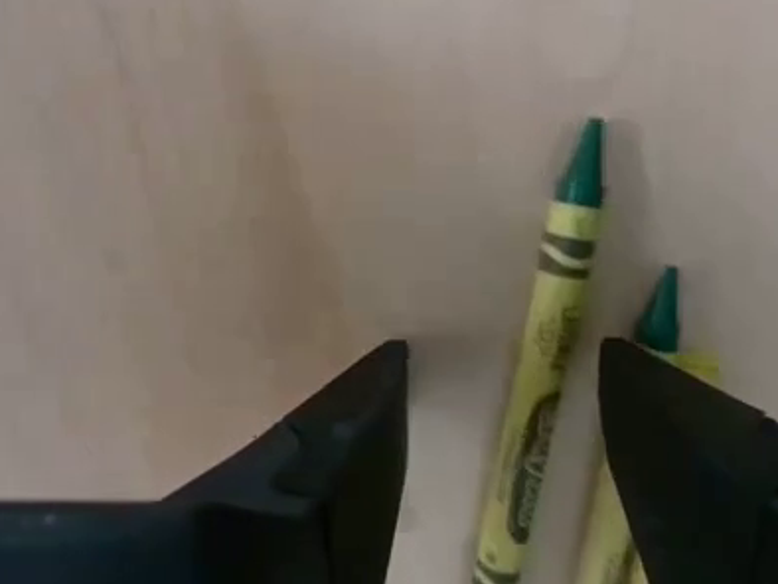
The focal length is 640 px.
Along the viewing direction, how far away is the green-tipped crayon located at (549, 328), in centimetres? Round it. Just the number. 11
